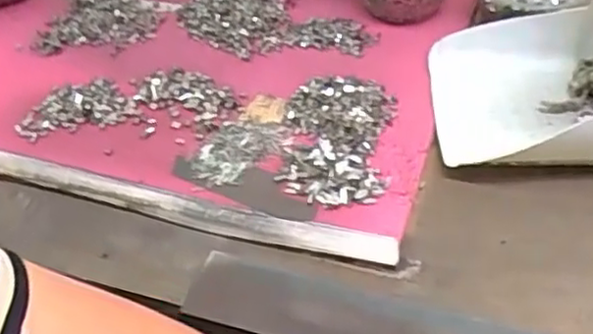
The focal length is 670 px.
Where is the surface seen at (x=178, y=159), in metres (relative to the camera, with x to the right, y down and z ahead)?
(-0.090, -0.007, 0.538)

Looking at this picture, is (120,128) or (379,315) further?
(120,128)

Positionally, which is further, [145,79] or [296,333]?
[145,79]

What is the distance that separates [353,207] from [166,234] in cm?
13.8

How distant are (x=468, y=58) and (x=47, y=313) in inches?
15.83

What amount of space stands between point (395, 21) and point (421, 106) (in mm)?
116

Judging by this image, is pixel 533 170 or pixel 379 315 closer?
pixel 379 315

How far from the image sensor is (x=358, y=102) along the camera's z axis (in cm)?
54.8

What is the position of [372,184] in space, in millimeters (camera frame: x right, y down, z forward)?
(57, 13, 498)

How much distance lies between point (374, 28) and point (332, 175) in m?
0.186

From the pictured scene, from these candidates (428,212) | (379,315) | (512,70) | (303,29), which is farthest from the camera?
(303,29)

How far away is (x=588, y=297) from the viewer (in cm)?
43.4

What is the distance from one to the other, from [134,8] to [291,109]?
21.8 cm

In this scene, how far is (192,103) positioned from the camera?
0.574m

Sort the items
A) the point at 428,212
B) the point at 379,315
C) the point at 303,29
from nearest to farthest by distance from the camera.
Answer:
the point at 379,315 < the point at 428,212 < the point at 303,29

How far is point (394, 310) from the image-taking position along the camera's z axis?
1.451 ft

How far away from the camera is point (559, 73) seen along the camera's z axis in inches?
21.78

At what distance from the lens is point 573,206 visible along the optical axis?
0.486m

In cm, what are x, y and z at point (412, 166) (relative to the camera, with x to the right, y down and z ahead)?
(9.0, 0.0, 50.9)

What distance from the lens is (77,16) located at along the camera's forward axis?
67.0 centimetres

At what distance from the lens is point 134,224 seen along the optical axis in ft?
1.698

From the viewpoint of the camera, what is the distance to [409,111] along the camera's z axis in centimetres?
55.0

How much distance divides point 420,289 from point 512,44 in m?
0.240
